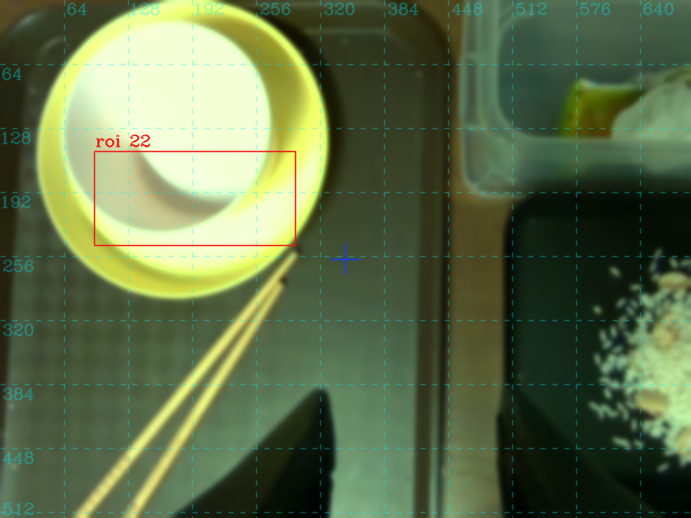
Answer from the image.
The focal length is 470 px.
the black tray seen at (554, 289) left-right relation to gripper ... Right
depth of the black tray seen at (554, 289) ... 287mm
